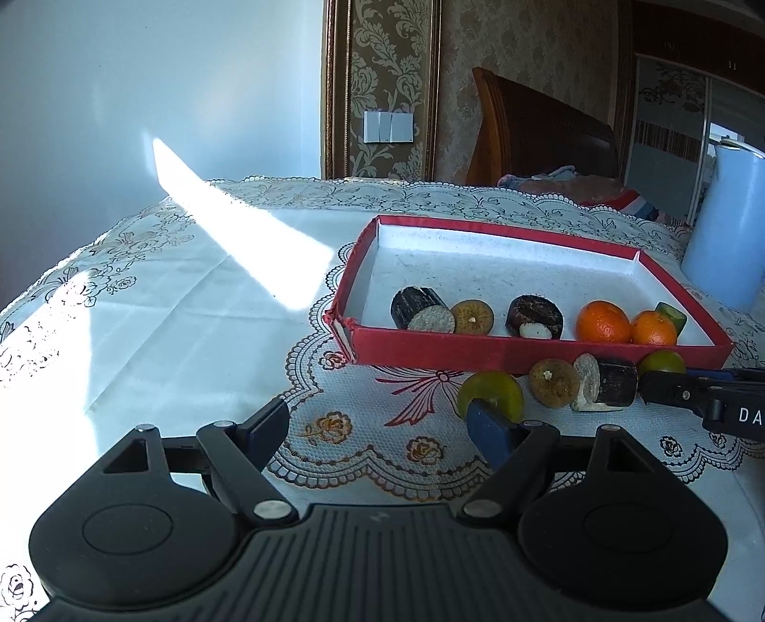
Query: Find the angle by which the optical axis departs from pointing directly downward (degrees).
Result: 57
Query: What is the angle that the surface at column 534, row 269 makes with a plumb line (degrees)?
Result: 87
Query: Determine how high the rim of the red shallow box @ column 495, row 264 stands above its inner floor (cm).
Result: 3.0
